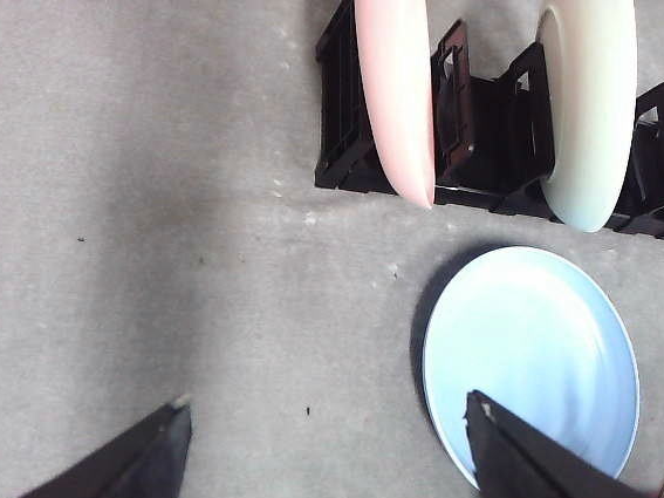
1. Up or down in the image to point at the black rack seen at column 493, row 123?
Up
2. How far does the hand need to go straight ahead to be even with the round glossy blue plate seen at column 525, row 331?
29.3 centimeters
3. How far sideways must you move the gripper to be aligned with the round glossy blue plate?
Right by 16.0 centimeters
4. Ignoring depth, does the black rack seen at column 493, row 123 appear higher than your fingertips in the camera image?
Yes
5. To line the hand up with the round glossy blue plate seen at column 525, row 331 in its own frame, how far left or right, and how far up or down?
Right by 16.0 centimeters, then down by 12.1 centimeters
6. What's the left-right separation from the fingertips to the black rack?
Right by 13.8 centimeters
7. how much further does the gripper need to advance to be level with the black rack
36.5 centimeters
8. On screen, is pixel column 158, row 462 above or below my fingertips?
Below
